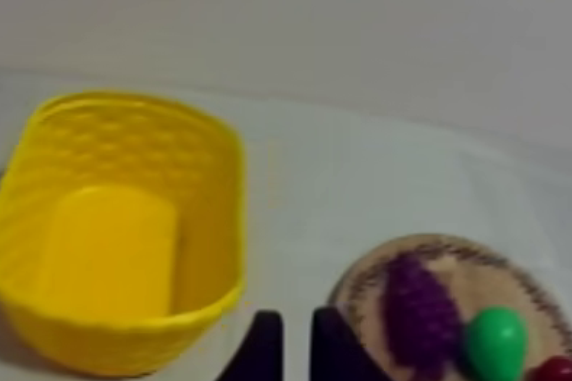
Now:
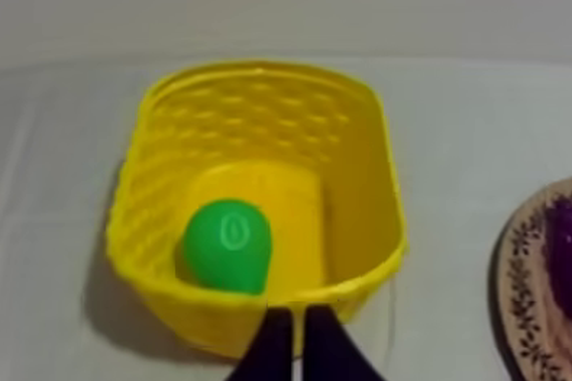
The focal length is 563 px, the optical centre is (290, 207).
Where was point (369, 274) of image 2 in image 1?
[206, 309]
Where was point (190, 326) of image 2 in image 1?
[46, 336]
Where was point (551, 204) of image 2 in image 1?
[393, 257]
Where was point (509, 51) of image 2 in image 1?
[377, 107]
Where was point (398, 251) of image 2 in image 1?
[235, 290]
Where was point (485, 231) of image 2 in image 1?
[327, 275]
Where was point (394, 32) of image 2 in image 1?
[270, 77]
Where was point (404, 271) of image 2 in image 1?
[246, 305]
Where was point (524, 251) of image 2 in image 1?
[360, 297]
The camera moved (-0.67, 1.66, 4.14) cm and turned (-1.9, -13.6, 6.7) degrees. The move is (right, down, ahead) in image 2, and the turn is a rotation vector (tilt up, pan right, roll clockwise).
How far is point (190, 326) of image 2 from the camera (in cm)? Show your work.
Match in image 1: (46, 336)
Lens distortion: too large to triangulate
Depth by eye ≈ 36.0 cm
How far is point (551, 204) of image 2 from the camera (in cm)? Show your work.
Match in image 1: (393, 257)
Lens distortion: too large to triangulate
Depth by eye ≈ 51.5 cm
